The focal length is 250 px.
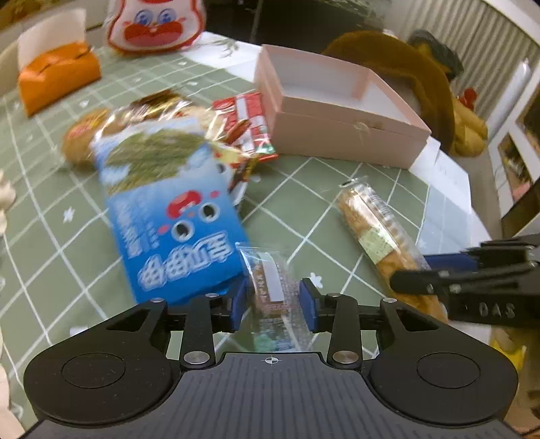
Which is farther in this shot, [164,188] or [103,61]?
[103,61]

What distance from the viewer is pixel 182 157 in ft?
0.558

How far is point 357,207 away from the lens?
0.670ft

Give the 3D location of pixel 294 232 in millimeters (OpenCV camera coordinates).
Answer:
(20, 7, 207)

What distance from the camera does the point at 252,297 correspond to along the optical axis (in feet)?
0.459

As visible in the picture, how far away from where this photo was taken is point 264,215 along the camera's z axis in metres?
0.211

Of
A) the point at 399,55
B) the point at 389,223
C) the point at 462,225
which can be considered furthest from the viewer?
the point at 399,55

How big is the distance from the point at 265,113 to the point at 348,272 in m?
0.195

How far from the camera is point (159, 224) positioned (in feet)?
0.495

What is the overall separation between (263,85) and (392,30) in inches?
182.48

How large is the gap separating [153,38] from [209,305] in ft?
1.717

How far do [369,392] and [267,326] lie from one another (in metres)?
0.094

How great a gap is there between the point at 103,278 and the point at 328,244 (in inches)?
7.09

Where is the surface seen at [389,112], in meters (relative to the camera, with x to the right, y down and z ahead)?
(0.183, -0.169, 0.329)

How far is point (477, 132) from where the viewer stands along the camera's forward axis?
139.2 centimetres

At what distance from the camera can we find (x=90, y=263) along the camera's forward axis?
0.155 meters

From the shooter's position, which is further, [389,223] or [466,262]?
[389,223]

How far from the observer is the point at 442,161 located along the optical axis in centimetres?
35.5

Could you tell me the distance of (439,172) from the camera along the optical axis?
33.2 cm

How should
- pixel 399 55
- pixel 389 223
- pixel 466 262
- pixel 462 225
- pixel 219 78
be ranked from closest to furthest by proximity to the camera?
pixel 466 262 → pixel 389 223 → pixel 462 225 → pixel 219 78 → pixel 399 55

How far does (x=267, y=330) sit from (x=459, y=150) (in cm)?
190.1

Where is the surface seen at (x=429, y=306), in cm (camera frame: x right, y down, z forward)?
(11.3, 5.8, 14.6)
